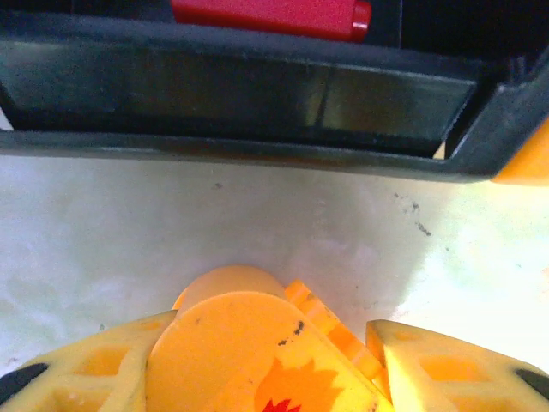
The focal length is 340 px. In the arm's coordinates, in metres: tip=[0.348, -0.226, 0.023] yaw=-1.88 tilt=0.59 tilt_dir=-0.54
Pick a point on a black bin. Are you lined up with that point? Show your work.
Black bin: at (240, 103)
Where the gripper would land: (278, 311)
Error right in the picture ≈ -0.013 m
Error up in the picture ≈ 0.046 m
Picture right, in the arm's axes = (cos(yaw), sin(yaw)) = (cos(-1.88), sin(-1.88)) = (-0.304, -0.953)
Picture up, in the arm's axes = (-sin(yaw), cos(yaw)) = (0.953, -0.304)
Move = error right * picture right + error up * picture up = -0.013 * (-0.304, -0.953) + 0.046 * (0.953, -0.304) = (0.048, -0.002) m
Target = tip + move = (0.348, -0.226) + (0.048, -0.002) = (0.396, -0.228) m
Length of the move = sqrt(0.048^2 + (-0.002)^2) = 0.048 m
Lined up (within 0.02 m)? 0.048 >= 0.02, so no
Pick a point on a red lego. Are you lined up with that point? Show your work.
Red lego: at (266, 17)
Where the gripper would land: (278, 311)
Error right in the picture ≈ -0.007 m
Error up in the picture ≈ 0.066 m
Picture right, in the arm's axes = (cos(yaw), sin(yaw)) = (cos(-1.88), sin(-1.88)) = (-0.304, -0.953)
Picture up, in the arm's axes = (-sin(yaw), cos(yaw)) = (0.953, -0.304)
Move = error right * picture right + error up * picture up = -0.007 * (-0.304, -0.953) + 0.066 * (0.953, -0.304) = (0.065, -0.013) m
Target = tip + move = (0.348, -0.226) + (0.065, -0.013) = (0.413, -0.239) m
Length of the move = sqrt(0.065^2 + (-0.013)^2) = 0.066 m
Lined up (within 0.02 m)? 0.066 >= 0.02, so no
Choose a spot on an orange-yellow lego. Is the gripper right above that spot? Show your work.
Orange-yellow lego: at (249, 343)
Where the gripper would land: (278, 311)
Error right in the picture ≈ -0.009 m
Error up in the picture ≈ 0.000 m
Picture right, in the arm's axes = (cos(yaw), sin(yaw)) = (cos(-1.88), sin(-1.88)) = (-0.304, -0.953)
Picture up, in the arm's axes = (-sin(yaw), cos(yaw)) = (0.953, -0.304)
Move = error right * picture right + error up * picture up = -0.009 * (-0.304, -0.953) + 0.000 * (0.953, -0.304) = (0.003, 0.009) m
Target = tip + move = (0.348, -0.226) + (0.003, 0.009) = (0.351, -0.217) m
Length of the move = sqrt(0.003^2 + 0.009^2) = 0.009 m
Lined up (within 0.02 m)? 0.009 < 0.02, so yes
